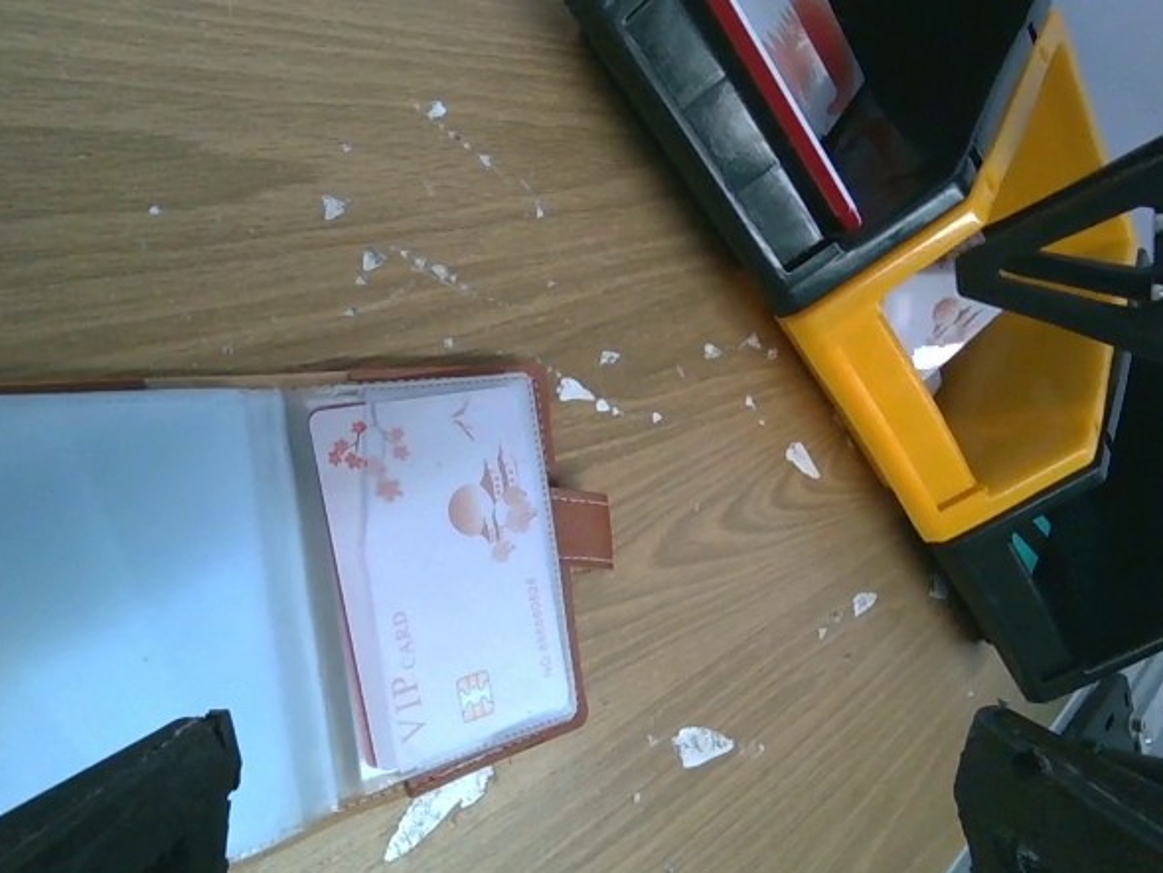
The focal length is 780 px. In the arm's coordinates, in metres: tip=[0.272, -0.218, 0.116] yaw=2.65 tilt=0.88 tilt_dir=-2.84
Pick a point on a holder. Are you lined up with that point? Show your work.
Holder: at (137, 573)
Going straight down, the gripper lands at: (309, 687)
Offset right in the picture ≈ -0.036 m
Offset up in the picture ≈ 0.024 m
Picture right, in the arm's axes = (cos(yaw), sin(yaw)) = (cos(2.65), sin(2.65)) = (-0.882, 0.472)
Picture up, in the arm's axes = (-sin(yaw), cos(yaw)) = (-0.472, -0.882)
Move = offset right × picture right + offset up × picture up = -0.036 × (-0.882, 0.472) + 0.024 × (-0.472, -0.882) = (0.020, -0.038) m
New position = tip + move = (0.272, -0.218) + (0.020, -0.038) = (0.292, -0.256) m
Length of the move = √(0.020² + (-0.038)²) = 0.043 m
Lined up (within 0.02 m)? 0.043 ≥ 0.02, so no
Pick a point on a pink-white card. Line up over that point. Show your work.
Pink-white card: at (451, 573)
Going straight down, the gripper lands at: (309, 687)
Offset right in the picture ≈ 0.033 m
Offset up in the picture ≈ 0.025 m
Picture right, in the arm's axes = (cos(yaw), sin(yaw)) = (cos(2.65), sin(2.65)) = (-0.882, 0.472)
Picture up, in the arm's axes = (-sin(yaw), cos(yaw)) = (-0.472, -0.882)
Move = offset right × picture right + offset up × picture up = 0.033 × (-0.882, 0.472) + 0.025 × (-0.472, -0.882) = (-0.041, -0.006) m
New position = tip + move = (0.272, -0.218) + (-0.041, -0.006) = (0.231, -0.224) m
Length of the move = √((-0.041)² + (-0.006)²) = 0.041 m
Lined up before moving (within 0.02 m)? 0.041 ≥ 0.02, so no
